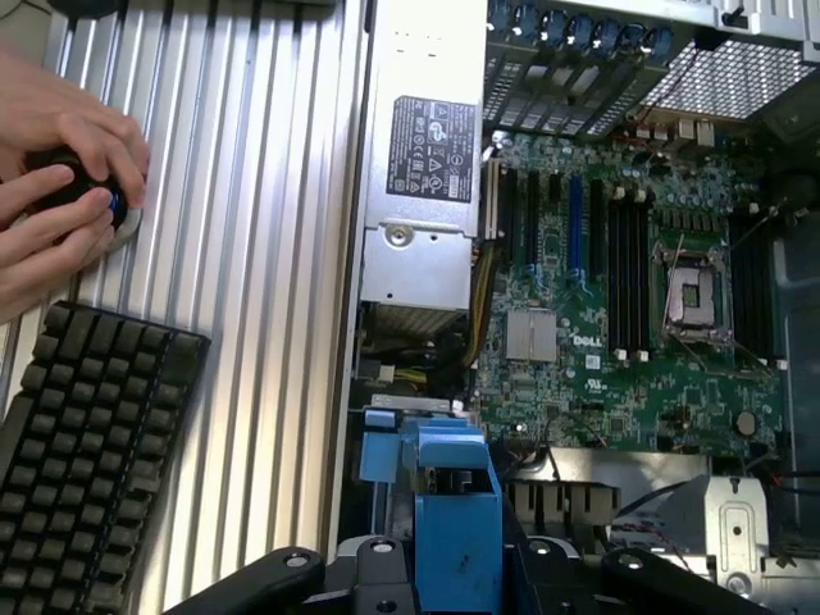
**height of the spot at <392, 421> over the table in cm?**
16 centimetres

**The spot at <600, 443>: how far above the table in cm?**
3 centimetres

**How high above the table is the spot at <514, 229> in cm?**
2 centimetres

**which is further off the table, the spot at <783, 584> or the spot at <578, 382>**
the spot at <783, 584>

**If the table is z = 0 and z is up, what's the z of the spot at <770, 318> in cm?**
2 centimetres

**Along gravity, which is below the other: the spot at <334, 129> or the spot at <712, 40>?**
the spot at <334, 129>

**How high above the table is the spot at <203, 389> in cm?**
0 centimetres

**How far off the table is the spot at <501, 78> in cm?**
9 centimetres

